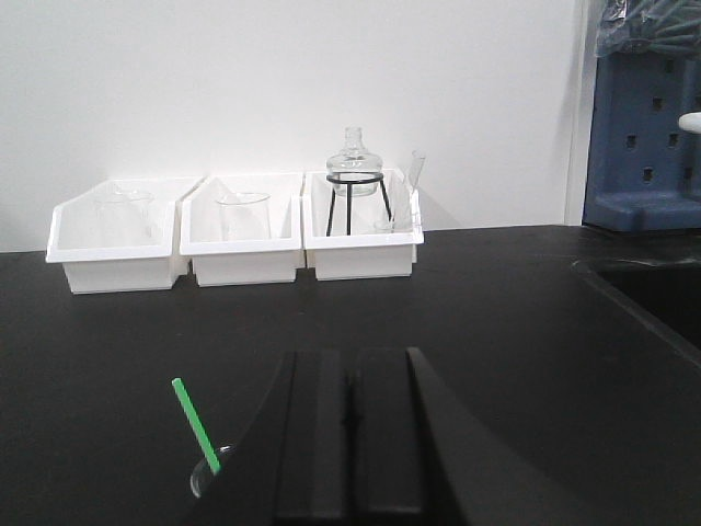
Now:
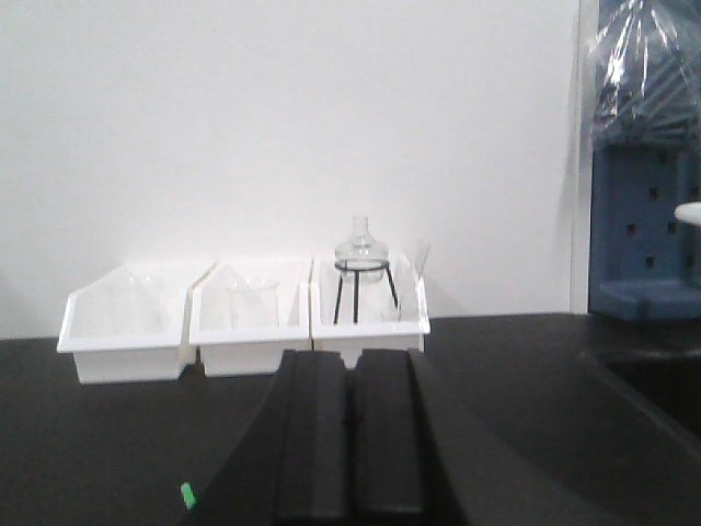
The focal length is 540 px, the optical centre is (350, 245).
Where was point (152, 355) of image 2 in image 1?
[144, 266]
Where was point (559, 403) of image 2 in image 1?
[550, 310]
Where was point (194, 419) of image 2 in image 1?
[188, 326]
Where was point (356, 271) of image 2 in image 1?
[349, 183]
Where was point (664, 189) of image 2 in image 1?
[668, 98]
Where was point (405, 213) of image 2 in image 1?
[400, 124]
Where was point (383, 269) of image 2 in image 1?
[377, 181]
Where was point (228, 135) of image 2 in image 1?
[212, 38]
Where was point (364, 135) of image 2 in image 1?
[357, 38]
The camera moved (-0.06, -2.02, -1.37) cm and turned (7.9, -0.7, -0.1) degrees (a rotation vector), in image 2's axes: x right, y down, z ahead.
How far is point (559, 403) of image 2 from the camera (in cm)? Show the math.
Same point in image 1: (550, 310)
Lens distortion: small
With the camera's turn undone = (550, 310) rotated by (-7.9, 0.7, 0.1) degrees = (563, 388)
Parallax in y = 388 - 403 = -15 px
Pixels from centre = 388 - 245 = 143 px
Depth = (focal length * move down - pixels from centre * move ahead) / parallax = (540 * (-2.02) - 143 * (-1.37)) / (-15) = (-1090.8 - (-195.91)) / (-15) = -894.89 / (-15) = 59.7 cm
